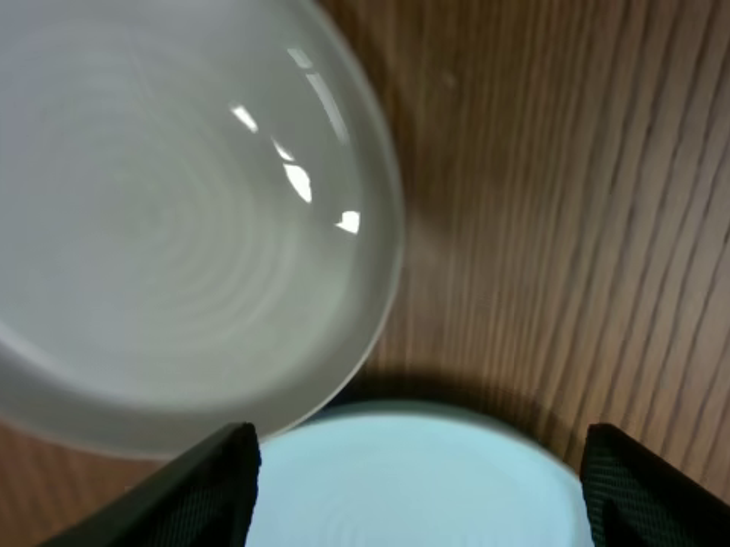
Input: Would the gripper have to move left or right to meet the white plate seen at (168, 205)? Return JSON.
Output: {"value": "left"}
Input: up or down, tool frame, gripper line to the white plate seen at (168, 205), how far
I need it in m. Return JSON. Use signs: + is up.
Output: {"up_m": 0.023}
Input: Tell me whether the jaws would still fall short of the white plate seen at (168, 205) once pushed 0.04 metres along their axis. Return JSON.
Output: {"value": true}
